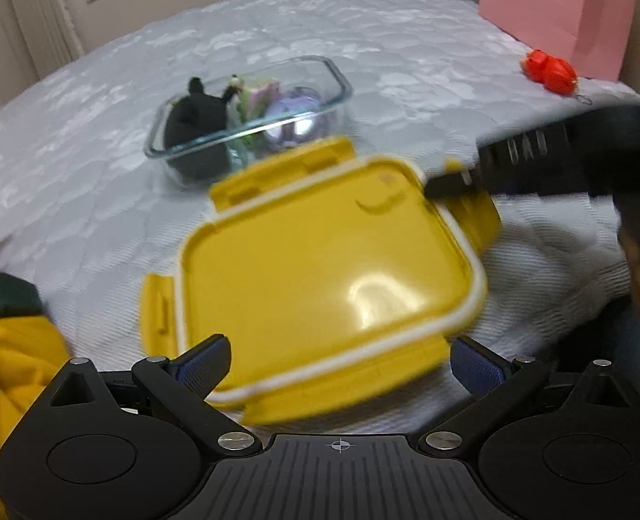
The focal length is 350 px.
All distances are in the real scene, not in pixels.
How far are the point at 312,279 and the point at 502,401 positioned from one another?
14.5cm

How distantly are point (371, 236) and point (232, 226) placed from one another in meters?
0.105

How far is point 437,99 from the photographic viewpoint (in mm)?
360

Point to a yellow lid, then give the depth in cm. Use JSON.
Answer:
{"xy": [320, 271], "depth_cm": 20.8}

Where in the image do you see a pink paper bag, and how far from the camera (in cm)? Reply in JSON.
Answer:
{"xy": [562, 2], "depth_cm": 33.1}

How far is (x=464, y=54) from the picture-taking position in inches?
17.53

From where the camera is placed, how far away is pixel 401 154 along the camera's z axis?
30.1cm

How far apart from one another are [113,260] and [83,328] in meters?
0.067

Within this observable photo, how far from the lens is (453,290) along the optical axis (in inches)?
6.94

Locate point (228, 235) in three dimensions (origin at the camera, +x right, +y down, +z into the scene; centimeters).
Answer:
(-6.6, -1.7, 24.9)

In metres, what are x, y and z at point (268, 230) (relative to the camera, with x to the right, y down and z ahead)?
(-0.035, -0.020, 0.240)

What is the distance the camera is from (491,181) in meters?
0.140

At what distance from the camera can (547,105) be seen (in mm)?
341

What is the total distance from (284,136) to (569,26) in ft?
1.548

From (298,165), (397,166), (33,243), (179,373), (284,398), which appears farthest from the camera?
(33,243)

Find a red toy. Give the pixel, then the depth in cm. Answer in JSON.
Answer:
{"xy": [550, 70], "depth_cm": 34.6}

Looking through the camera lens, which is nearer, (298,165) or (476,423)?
(476,423)

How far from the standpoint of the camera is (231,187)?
267 millimetres

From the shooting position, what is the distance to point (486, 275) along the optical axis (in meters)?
0.215

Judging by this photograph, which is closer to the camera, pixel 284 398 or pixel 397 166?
pixel 284 398

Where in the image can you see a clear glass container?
[249,120]
